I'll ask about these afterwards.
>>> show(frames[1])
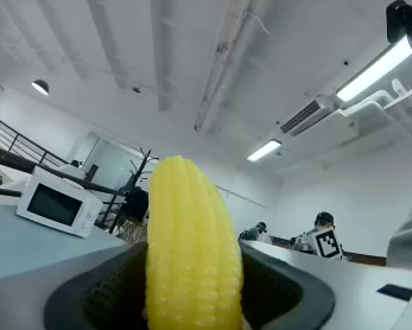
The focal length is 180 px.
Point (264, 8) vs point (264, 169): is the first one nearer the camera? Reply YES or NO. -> YES.
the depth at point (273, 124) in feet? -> Approximately 11.5 ft.
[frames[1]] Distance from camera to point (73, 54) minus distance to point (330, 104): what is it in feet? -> Approximately 5.5 ft.
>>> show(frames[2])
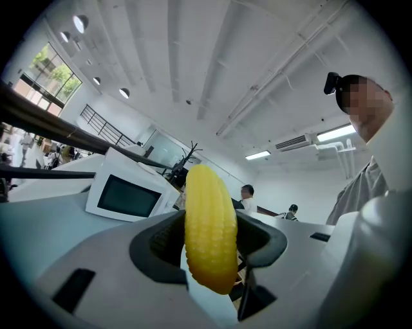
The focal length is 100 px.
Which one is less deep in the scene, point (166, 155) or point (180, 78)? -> Point (180, 78).
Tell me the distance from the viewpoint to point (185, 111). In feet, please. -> Approximately 14.0 ft.
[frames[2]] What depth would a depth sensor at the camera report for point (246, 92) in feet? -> Approximately 6.1 ft.
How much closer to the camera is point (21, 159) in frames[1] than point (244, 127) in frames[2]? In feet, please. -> 7.9 ft.
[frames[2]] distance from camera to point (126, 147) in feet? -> Approximately 8.0 ft.
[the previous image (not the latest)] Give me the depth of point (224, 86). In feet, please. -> Approximately 9.5 ft.
